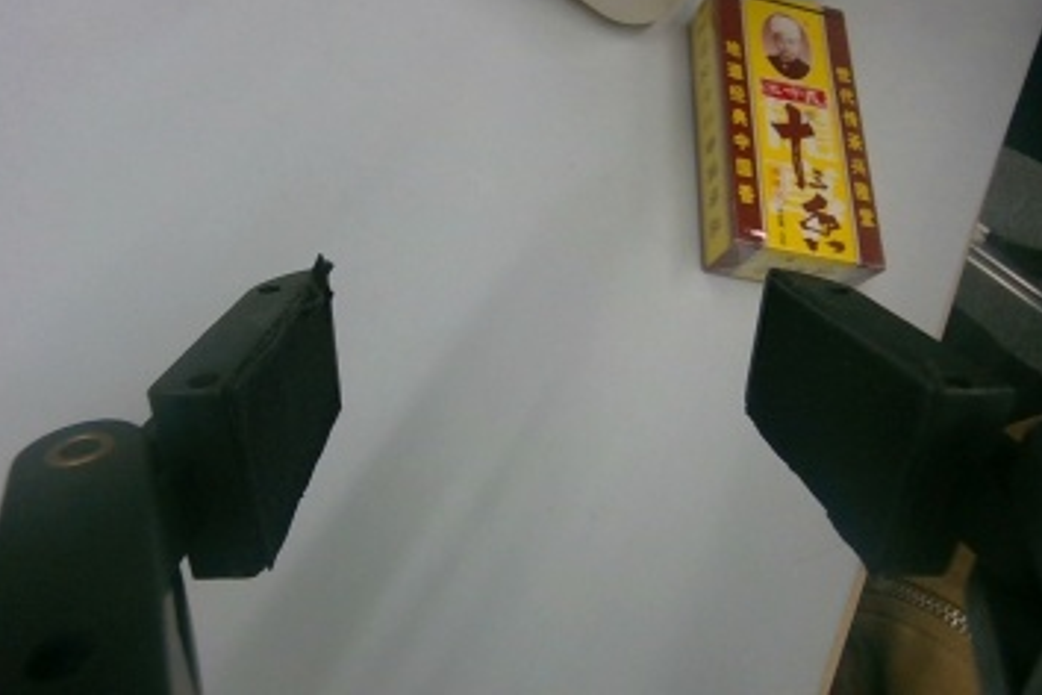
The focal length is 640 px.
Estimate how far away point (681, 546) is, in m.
0.20
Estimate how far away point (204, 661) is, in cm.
15.8
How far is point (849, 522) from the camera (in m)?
0.09
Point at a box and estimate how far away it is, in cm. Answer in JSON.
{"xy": [787, 195], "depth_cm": 22.3}
